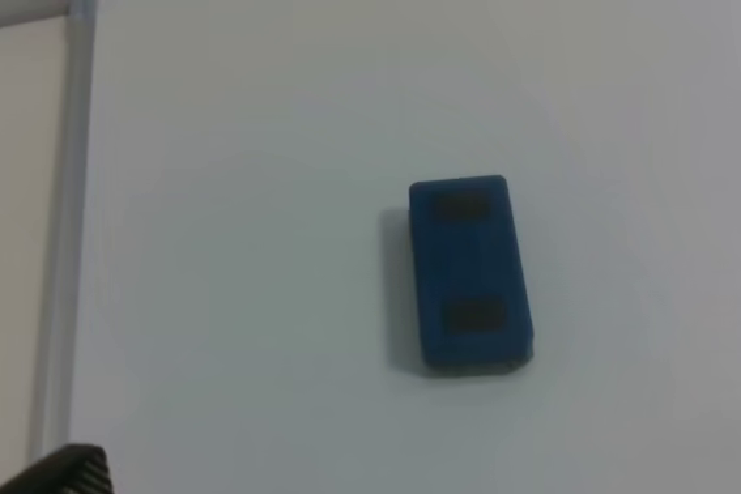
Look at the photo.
**Question:** How long would the whiteboard eraser be if I held it up to a ruler?
A: 109 millimeters
B: 154 millimeters
C: 217 millimeters
D: 305 millimeters
**Answer:** A

**Question:** The whiteboard eraser: how wide?
A: 55 millimeters
B: 93 millimeters
**Answer:** A

